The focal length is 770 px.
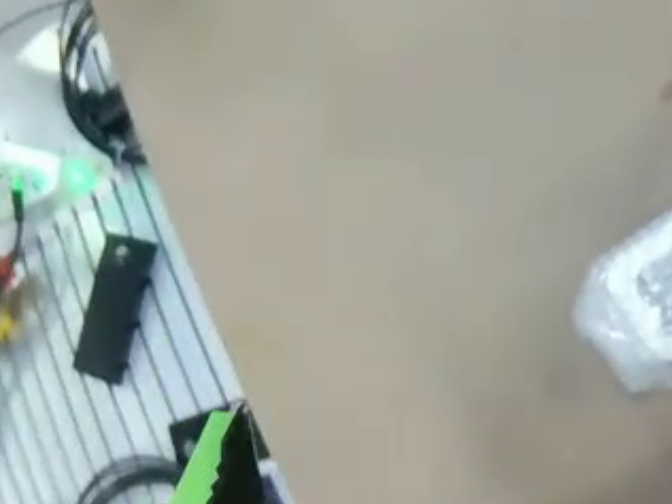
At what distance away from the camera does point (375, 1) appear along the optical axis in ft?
1.831

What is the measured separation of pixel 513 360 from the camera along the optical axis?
1.548 feet

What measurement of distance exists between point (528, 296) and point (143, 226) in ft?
1.476

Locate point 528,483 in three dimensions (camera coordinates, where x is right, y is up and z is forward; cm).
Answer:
(11.6, -14.5, 45.4)

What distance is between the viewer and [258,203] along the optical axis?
565 millimetres

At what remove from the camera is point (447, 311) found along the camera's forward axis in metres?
0.494

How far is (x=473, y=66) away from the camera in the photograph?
1.695ft

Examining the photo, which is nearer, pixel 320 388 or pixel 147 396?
pixel 320 388

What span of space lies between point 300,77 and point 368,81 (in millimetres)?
56

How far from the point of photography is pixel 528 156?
491mm

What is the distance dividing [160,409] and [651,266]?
507mm

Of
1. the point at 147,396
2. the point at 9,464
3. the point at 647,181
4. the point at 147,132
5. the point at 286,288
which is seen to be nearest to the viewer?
the point at 647,181

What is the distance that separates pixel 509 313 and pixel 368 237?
0.110 m

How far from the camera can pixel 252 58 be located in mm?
593

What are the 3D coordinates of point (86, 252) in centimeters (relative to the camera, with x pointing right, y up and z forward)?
(-27.2, -0.2, 81.1)

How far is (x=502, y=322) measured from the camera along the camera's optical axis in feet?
1.570

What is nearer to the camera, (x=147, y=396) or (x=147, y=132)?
(x=147, y=132)

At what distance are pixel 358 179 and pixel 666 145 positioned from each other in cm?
21.1

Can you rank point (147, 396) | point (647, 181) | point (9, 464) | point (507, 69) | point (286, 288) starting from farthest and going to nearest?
point (9, 464) → point (147, 396) → point (286, 288) → point (507, 69) → point (647, 181)

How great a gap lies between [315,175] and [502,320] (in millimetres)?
171

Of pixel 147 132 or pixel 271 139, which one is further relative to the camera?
pixel 147 132

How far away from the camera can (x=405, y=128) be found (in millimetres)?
529

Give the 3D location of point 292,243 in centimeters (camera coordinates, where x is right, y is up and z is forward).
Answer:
(-3.1, 0.6, 54.8)
